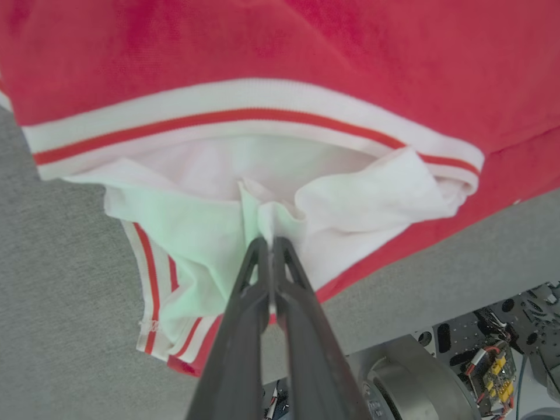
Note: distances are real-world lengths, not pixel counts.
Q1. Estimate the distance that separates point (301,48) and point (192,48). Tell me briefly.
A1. About 40 mm.

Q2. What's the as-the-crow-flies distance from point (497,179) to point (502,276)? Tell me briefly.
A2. My estimate is 87 mm.

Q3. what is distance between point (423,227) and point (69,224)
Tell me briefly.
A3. It comes to 181 mm.

